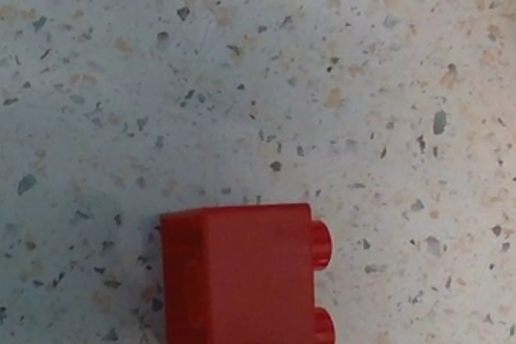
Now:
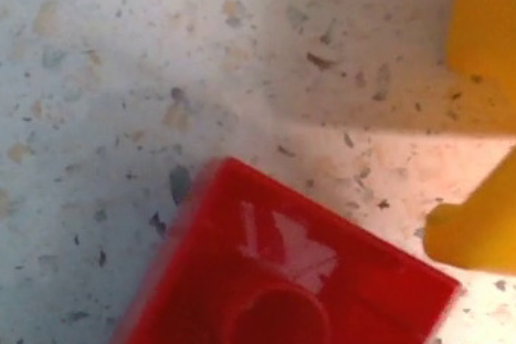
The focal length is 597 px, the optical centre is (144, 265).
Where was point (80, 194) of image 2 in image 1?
[382, 108]
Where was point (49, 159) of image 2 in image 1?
[371, 80]
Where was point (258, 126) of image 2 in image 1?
[490, 102]
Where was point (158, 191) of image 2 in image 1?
[426, 122]
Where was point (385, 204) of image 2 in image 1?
out of view
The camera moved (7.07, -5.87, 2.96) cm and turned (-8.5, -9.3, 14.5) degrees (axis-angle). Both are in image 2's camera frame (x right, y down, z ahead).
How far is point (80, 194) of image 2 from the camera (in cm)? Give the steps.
Match in image 1: (382, 108)
Lens distortion: small
Corrected for the turn = (382, 108) rotated by (8.5, 9.3, -14.5) degrees = (454, -85)
Shift in x = 454 - 80 = 374 px
Pixels from centre = 454 - 144 = 310 px
Depth = (focal length * move right - pixels from centre * move ahead) / shift = (597 * 7.07 - 310 * 2.96) / 374 = (4220.79 - 917.6) / 374 = 3303.19 / 374 = 8.8 cm
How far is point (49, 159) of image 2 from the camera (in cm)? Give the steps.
Match in image 1: (371, 80)
Lens distortion: small
Corrected for the turn = (371, 80) rotated by (8.5, 9.3, -14.5) degrees = (435, -114)
Shift in x = 435 - 49 = 386 px
Pixels from centre = 435 - 144 = 291 px
Depth = (focal length * move right - pixels from centre * move ahead) / shift = (597 * 7.07 - 291 * 2.96) / 386 = (4220.79 - 861.36) / 386 = 3359.43 / 386 = 8.7 cm
